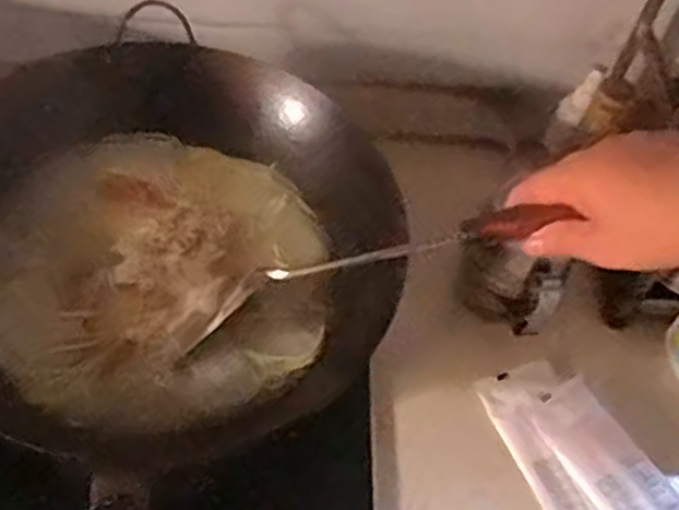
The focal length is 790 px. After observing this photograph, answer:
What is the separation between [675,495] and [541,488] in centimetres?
9.8

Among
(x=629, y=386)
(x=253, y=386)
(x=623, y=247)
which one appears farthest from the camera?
(x=629, y=386)

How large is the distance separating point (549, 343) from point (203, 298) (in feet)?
1.04

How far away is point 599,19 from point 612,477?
41.6 cm

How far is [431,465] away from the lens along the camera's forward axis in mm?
623

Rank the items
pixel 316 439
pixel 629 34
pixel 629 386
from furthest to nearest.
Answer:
pixel 629 34 → pixel 629 386 → pixel 316 439

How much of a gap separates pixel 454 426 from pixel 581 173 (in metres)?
0.26

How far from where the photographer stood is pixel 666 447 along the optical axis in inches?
26.40

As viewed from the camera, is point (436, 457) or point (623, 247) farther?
point (436, 457)

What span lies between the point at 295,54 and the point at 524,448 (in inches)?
17.03

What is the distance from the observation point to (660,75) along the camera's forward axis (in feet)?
2.33

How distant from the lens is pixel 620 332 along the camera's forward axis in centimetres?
71.9

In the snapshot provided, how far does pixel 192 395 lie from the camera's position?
0.54m

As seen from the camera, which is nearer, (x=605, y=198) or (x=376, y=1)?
(x=605, y=198)

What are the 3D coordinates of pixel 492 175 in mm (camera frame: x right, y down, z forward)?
(155, -79, 850)

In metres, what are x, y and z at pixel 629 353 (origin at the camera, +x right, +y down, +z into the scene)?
(0.250, 0.088, 0.712)

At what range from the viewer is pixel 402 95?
832mm

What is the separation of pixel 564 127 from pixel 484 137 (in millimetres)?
82

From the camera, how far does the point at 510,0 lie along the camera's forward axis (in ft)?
2.54

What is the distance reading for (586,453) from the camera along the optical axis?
2.035 ft

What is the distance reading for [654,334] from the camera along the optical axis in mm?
713

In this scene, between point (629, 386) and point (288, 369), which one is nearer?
point (288, 369)

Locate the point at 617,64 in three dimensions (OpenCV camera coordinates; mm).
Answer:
(246, -167, 764)
